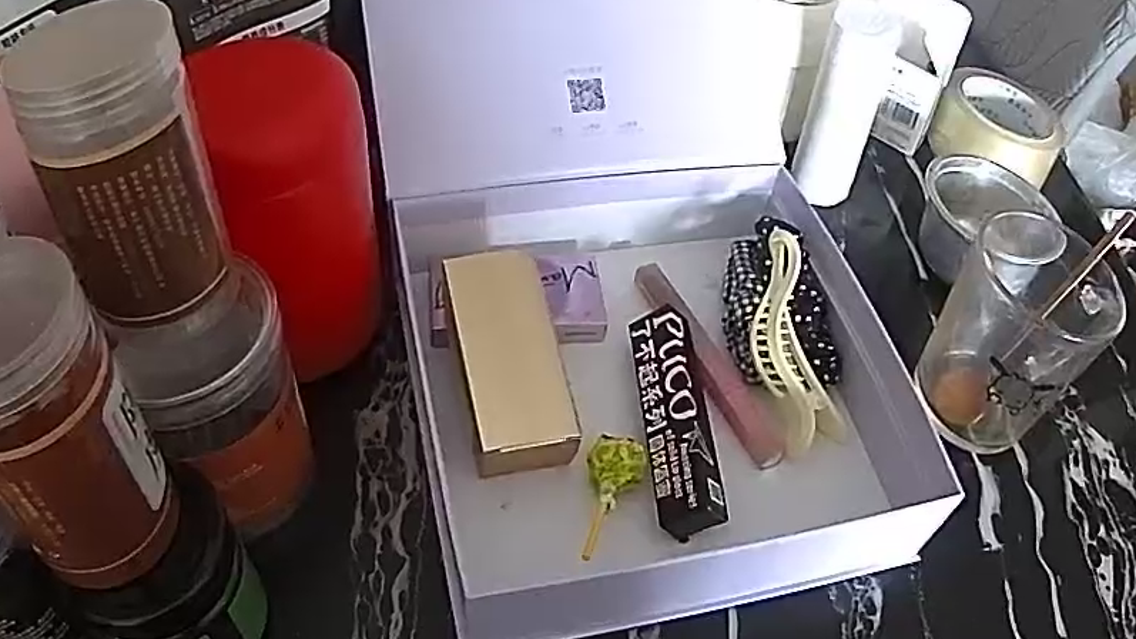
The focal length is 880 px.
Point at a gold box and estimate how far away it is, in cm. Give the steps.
Pixel: (519, 395)
Opposite edges: (462, 369), (559, 352)
Size in the image = sqrt((559 - 462)^2 + (369 - 352)^2) = 98 px
Actual size ≈ 4.5 cm
Depth = focal length * actual size / size in the image = 880 * 4.5 / 98 = 40.4 cm
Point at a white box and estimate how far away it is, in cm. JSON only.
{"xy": [566, 87], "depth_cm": 44.4}
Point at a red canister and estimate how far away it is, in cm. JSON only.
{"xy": [281, 113], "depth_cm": 33.5}
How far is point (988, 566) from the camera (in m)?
0.38
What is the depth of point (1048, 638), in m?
0.36
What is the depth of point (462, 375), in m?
0.40
